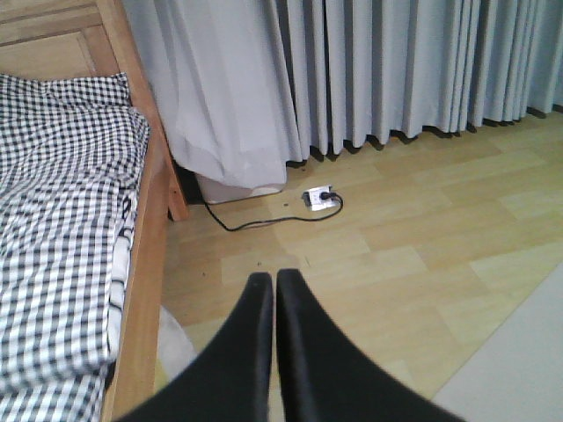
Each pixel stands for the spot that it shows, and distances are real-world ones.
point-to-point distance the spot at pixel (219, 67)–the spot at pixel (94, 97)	0.39 m.
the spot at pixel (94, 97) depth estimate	1.30 m.
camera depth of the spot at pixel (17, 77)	1.26 m.
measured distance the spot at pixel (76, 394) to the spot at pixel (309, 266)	0.88 m.
